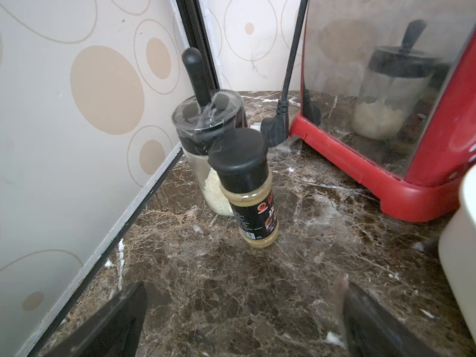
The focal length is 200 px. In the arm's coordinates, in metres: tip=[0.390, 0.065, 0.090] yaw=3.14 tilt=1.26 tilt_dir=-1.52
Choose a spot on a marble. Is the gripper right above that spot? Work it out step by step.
Marble: at (240, 300)
Spot straight below the gripper: (258, 329)
Offset right in the image ≈ -0.014 m
Offset up in the image ≈ 0.020 m
Image right, in the arm's axes = (cos(yaw), sin(yaw)) = (cos(3.14), sin(3.14)) = (-1.000, 0.002)
Image up, in the arm's axes = (-sin(yaw), cos(yaw)) = (-0.002, -1.000)
Move = offset right · image right + offset up · image up = -0.014 · (-1.000, 0.002) + 0.020 · (-0.002, -1.000) = (0.014, -0.020) m
New position = tip + move = (0.390, 0.065) + (0.014, -0.020) = (0.404, 0.045) m
Length of the move = √(0.014² + (-0.020)²) = 0.024 m
Lined up (within 0.02 m)? 0.024 ≥ 0.02, so no
